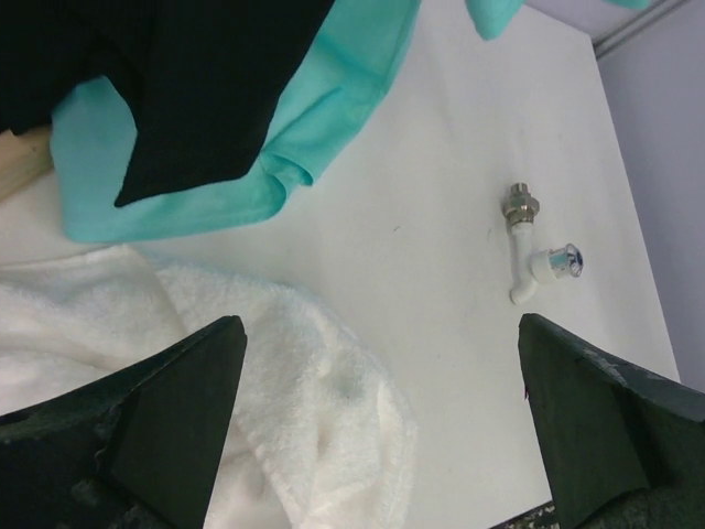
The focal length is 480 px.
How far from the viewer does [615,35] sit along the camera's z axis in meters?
0.819

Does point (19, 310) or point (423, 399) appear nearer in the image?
point (19, 310)

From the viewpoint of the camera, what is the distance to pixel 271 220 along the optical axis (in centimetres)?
42.2

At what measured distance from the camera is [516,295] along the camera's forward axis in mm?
554

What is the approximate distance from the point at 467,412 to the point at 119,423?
0.440 meters

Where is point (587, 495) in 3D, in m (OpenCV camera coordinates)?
(0.049, 0.049, 0.096)

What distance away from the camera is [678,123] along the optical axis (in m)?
0.743

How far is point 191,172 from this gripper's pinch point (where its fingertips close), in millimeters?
161

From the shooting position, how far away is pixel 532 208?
56.2 centimetres

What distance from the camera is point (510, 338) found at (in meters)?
0.533

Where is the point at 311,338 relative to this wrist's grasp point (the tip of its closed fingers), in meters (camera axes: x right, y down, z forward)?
(-0.036, 0.030, 0.171)

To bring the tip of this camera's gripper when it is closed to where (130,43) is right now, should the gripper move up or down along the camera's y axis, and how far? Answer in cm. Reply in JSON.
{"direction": "up", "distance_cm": 11.6}

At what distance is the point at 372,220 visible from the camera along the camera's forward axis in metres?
0.479

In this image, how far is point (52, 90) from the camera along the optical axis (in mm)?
271

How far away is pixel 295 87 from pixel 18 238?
254 mm

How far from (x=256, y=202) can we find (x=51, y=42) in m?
0.188

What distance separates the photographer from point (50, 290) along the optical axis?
306mm

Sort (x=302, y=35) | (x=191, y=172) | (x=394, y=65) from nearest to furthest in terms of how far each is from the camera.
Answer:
(x=302, y=35) < (x=191, y=172) < (x=394, y=65)

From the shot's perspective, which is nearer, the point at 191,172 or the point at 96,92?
the point at 191,172

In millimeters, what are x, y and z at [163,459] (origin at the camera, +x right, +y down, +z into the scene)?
(-38, 39, 97)

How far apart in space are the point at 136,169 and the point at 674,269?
2.696 ft

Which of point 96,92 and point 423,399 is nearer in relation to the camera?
point 96,92

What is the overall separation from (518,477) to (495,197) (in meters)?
0.323

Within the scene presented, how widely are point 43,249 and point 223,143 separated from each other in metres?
0.169

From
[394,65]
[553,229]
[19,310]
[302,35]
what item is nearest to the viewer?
[302,35]

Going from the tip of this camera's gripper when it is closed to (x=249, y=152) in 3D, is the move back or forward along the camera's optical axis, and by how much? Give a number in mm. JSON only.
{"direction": "forward", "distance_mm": 130}

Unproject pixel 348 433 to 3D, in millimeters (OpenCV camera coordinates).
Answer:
(-2, 113, 317)
